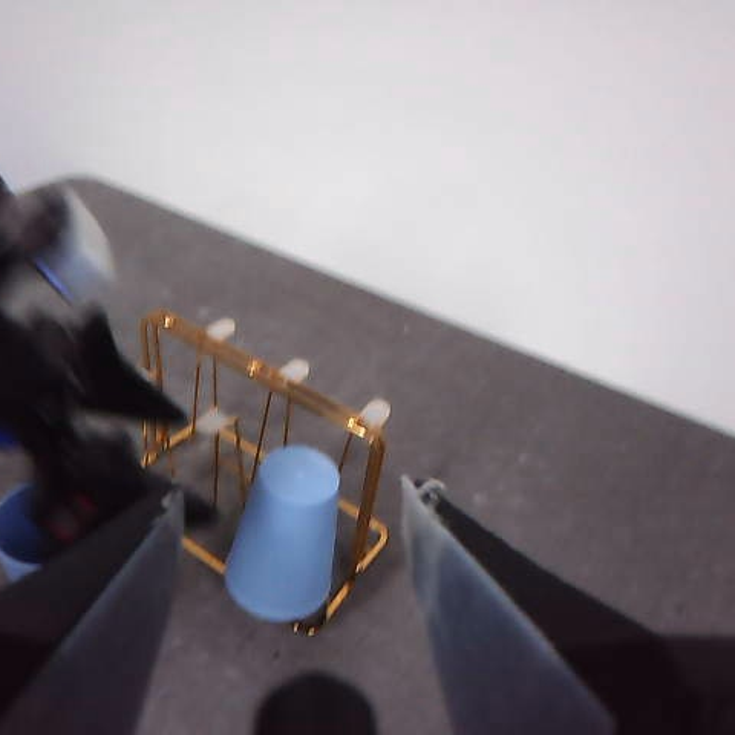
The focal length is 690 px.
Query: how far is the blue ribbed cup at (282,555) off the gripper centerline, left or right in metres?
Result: Left by 0.016 m
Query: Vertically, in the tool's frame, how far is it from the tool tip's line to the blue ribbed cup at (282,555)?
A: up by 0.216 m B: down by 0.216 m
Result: B
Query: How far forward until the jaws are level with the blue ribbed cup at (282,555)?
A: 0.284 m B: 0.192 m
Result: A
